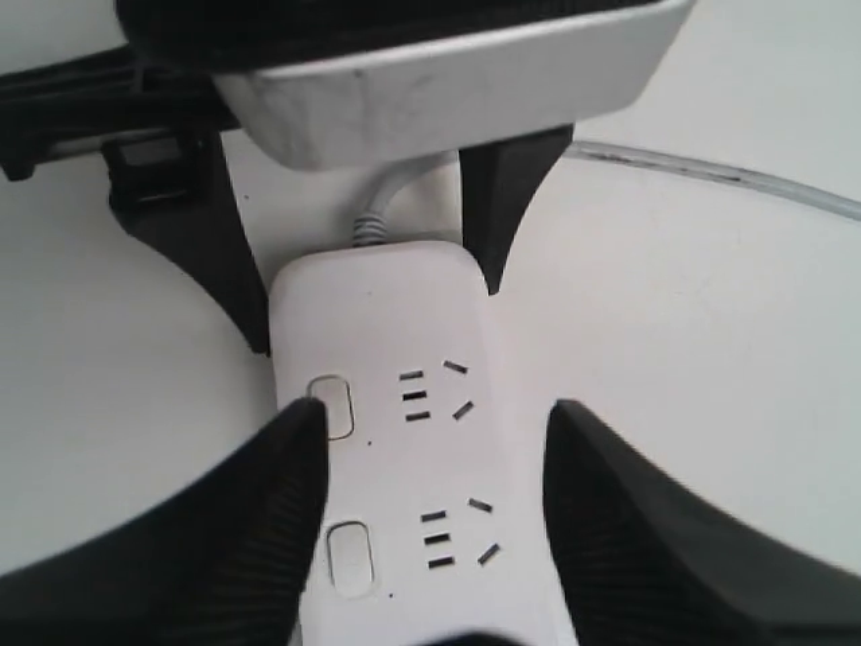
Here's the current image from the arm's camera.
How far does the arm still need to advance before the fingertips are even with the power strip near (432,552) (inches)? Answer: 1.9 inches or so.
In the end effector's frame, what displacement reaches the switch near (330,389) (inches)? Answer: Shift 1.2 inches left, 0.9 inches down and 3.0 inches forward.
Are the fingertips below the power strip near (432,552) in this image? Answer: Nope.
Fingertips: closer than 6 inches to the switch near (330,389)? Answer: Yep
